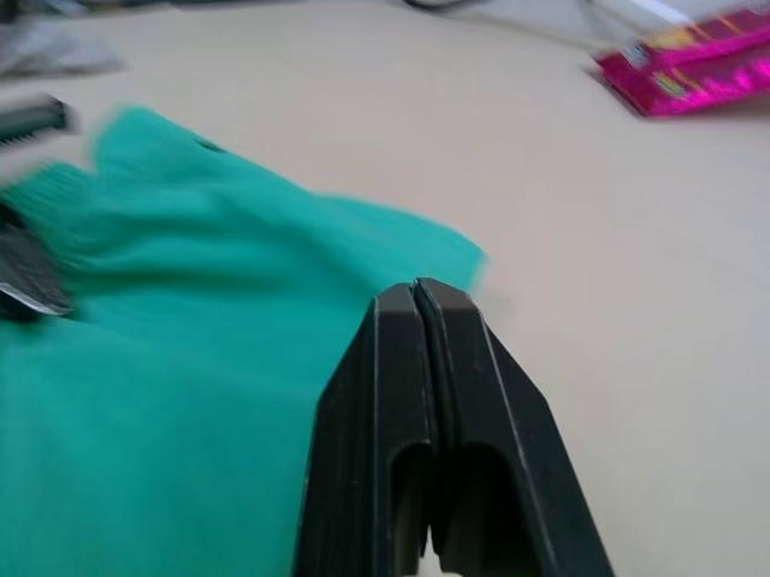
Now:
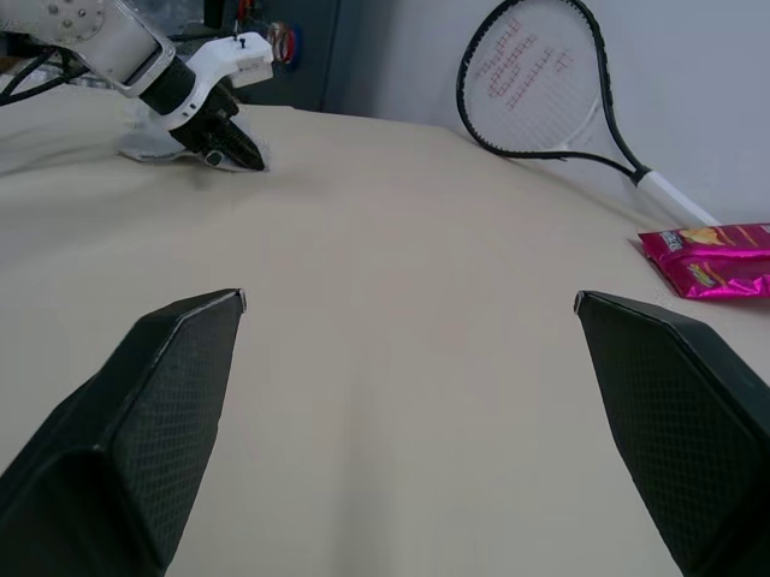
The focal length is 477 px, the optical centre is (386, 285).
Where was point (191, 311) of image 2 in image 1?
on the gripper
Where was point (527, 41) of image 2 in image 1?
out of view
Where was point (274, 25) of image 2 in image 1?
out of view
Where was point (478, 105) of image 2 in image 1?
out of view
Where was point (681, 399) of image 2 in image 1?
on the gripper
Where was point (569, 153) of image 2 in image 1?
out of view
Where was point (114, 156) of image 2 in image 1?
out of view
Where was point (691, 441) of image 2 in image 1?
on the gripper
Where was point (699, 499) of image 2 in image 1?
on the gripper
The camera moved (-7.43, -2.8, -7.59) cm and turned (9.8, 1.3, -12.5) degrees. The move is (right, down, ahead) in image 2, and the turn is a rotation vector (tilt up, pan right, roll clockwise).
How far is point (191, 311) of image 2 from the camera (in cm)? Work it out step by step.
Match in image 1: it moves with the camera, so can't triangulate
Depth by eye ≈ 7.8 cm
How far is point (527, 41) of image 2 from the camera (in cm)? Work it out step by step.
Match in image 1: out of view, so can't triangulate
Depth by eye ≈ 78.0 cm
